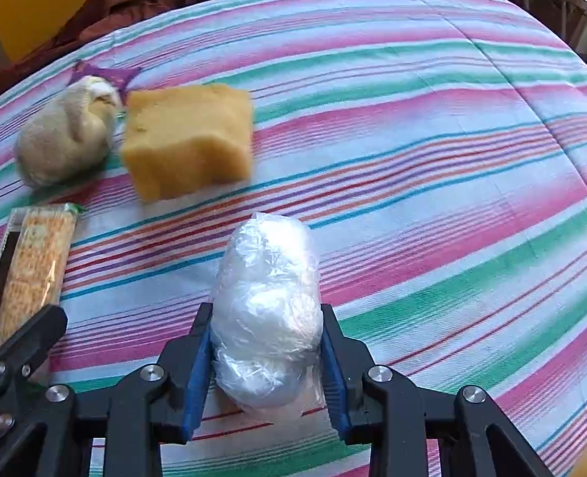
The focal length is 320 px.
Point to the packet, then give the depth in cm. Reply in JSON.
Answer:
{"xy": [30, 270], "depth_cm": 12.6}

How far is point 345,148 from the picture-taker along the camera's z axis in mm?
173

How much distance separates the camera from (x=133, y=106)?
14.9 centimetres

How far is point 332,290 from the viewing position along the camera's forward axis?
0.138 m

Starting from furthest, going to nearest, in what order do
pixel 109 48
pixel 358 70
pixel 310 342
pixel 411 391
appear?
pixel 109 48 > pixel 358 70 > pixel 310 342 > pixel 411 391

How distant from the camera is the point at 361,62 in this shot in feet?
0.681

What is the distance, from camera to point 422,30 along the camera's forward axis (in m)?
0.233

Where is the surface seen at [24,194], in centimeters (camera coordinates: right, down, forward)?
(-19.2, -3.0, 16.9)

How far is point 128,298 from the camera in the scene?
0.138 metres

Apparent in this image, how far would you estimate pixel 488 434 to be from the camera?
0.057 m

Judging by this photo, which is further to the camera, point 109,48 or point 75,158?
point 109,48

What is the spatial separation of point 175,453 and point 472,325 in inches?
5.52

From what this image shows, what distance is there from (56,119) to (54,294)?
4.05 inches

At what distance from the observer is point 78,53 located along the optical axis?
0.808ft

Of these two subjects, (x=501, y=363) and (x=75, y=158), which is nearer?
(x=501, y=363)

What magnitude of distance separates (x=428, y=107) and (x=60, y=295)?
0.250m

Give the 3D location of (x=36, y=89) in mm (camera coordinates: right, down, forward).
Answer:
(-265, -155, 226)

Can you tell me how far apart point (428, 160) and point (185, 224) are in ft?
0.450
